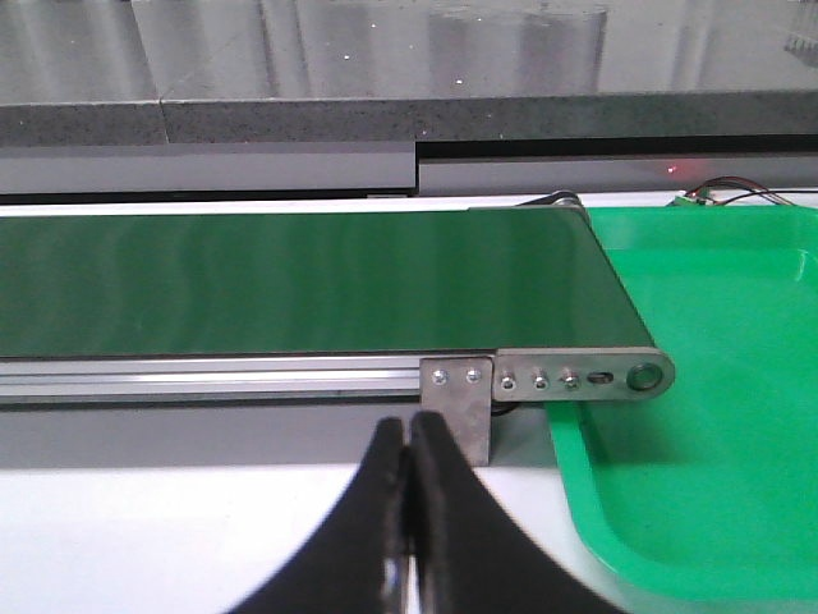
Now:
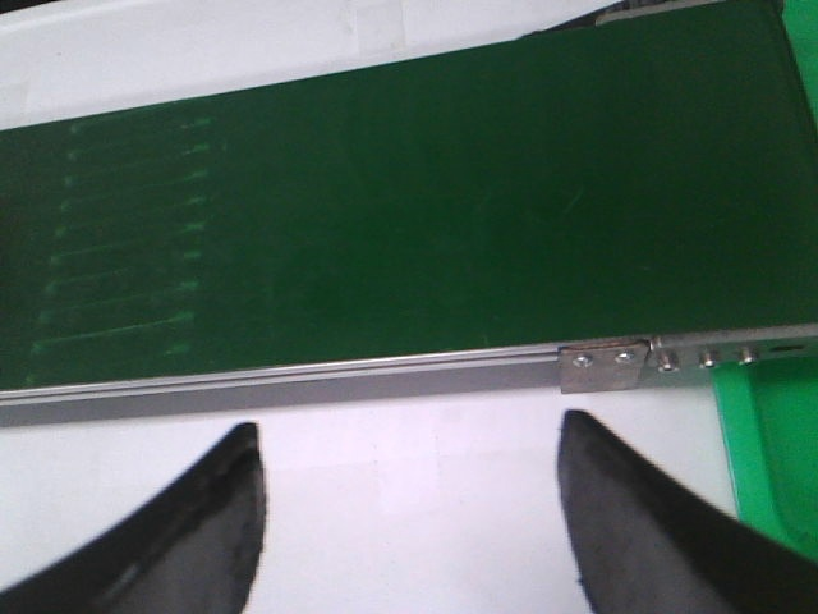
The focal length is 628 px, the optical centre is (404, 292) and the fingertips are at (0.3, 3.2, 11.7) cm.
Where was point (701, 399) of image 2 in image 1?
[547, 475]
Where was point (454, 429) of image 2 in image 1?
[315, 489]
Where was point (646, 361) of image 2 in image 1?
[491, 383]
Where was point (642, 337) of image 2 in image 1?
[486, 350]
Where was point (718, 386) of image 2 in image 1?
[558, 446]
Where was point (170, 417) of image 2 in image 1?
[23, 470]
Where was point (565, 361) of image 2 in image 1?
[425, 376]
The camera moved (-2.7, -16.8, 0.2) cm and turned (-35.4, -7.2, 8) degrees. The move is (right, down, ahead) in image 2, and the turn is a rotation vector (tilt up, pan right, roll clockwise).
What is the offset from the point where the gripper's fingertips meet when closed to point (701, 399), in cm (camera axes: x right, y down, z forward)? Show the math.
Same point in image 1: (547, 475)
Lens distortion: small
Corrected for the turn = (547, 475) rotated by (35.4, 7.2, -8) degrees = (637, 44)
Disparity in y = 44 - 399 = -355 px
Pixels from centre = 44 - 292 = -248 px
Depth = (focal length * move down - pixels from centre * move ahead) / disparity = (628 * (-16.8) - (-248) * 0.2) / (-355) = (-10550.4 - (-49.6)) / (-355) = -10500.8 / (-355) = 29.6 cm
Right of the camera = (x - centre x) * depth / focal length = (701 - 404) * 29.6 / 628 = 14.0 cm
Down from the camera = (y - centre y) * depth / focal length = (399 - 292) * 29.6 / 628 = 5.0 cm
From the fingertips = (right, down, depth) - fingertips = (14.0, 5.0, 29.6) - (0.3, 3.2, 11.7) = (13.7, 1.8, 17.9) cm
Between the fingers? no
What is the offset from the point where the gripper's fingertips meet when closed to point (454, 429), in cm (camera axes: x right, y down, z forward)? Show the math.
Same point in image 1: (315, 489)
Lens distortion: small
Corrected for the turn = (315, 489) rotated by (35.4, 7.2, -8) degrees = (397, 94)
Disparity in y = 94 - 429 = -335 px
Pixels from centre = 94 - 292 = -198 px
Depth = (focal length * move down - pixels from centre * move ahead) / disparity = (628 * (-16.8) - (-198) * 0.2) / (-335) = (-10550.4 - (-39.6)) / (-335) = -10510.8 / (-335) = 31.4 cm
Right of the camera = (x - centre x) * depth / focal length = (454 - 404) * 31.4 / 628 = 2.5 cm
Down from the camera = (y - centre y) * depth / focal length = (429 - 292) * 31.4 / 628 = 6.9 cm
From the fingertips = (right, down, depth) - fingertips = (2.5, 6.9, 31.4) - (0.3, 3.2, 11.7) = (2.2, 3.7, 19.7) cm
Between the fingers? no
